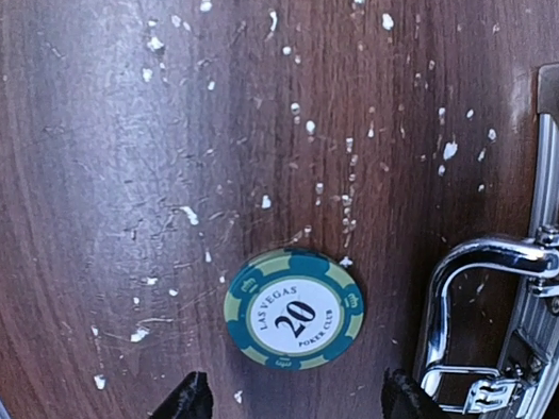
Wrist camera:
> Estimate depth: the spot at column 96, row 318.
The spot at column 96, row 318 appears at a camera distance of 10.7 centimetres.
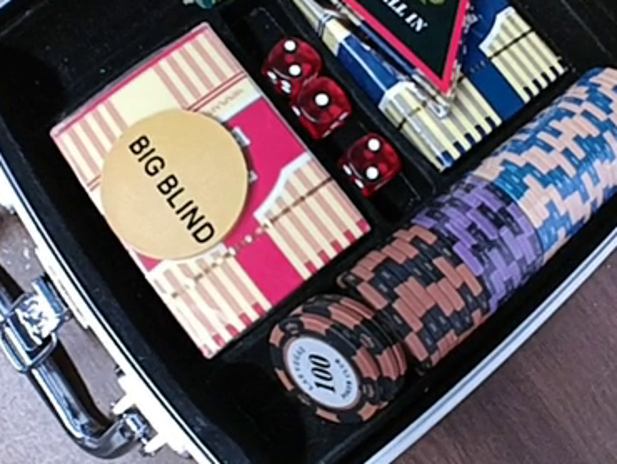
> Estimate depth: the spot at column 314, row 54.
The spot at column 314, row 54 appears at a camera distance of 18.8 centimetres.
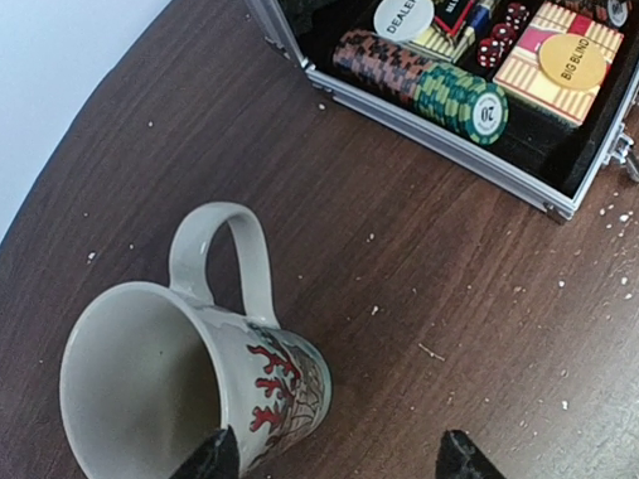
> Estimate depth: the spot at column 246, row 91.
The spot at column 246, row 91 appears at a camera distance of 34.9 centimetres.
